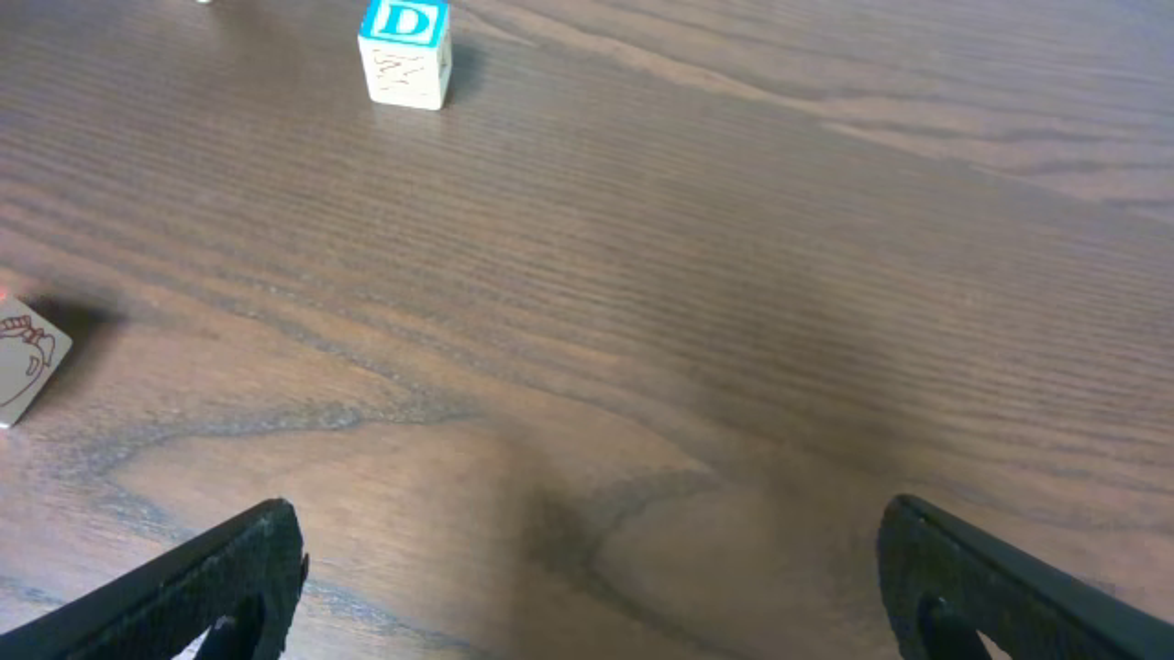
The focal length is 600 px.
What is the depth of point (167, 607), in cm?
6.9
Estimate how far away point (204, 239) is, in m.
0.21
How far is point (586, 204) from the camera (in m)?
0.24
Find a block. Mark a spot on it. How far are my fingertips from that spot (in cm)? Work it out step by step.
Where the fingertips would meet: at (580, 546), depth ≈ 9.5 cm
Block: at (406, 35), depth ≈ 22.3 cm
Forward = object depth − fingertip depth = 22.3 − 9.5 = 12.8 cm
Right of the fingertips ≈ -6.6 cm
Down from the fingertips ≈ -14.5 cm
Total distance = √(forward² + right² + down²) = √(12.8² + (-6.6)² + (-14.5)²) = 20.4 cm
